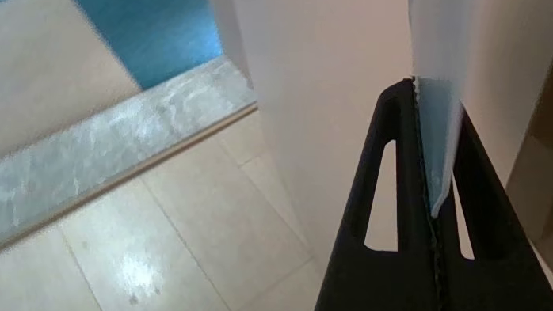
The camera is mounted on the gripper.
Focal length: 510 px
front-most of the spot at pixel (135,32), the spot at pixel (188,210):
spot at pixel (188,210)
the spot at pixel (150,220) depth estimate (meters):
1.23
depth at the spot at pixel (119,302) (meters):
1.12
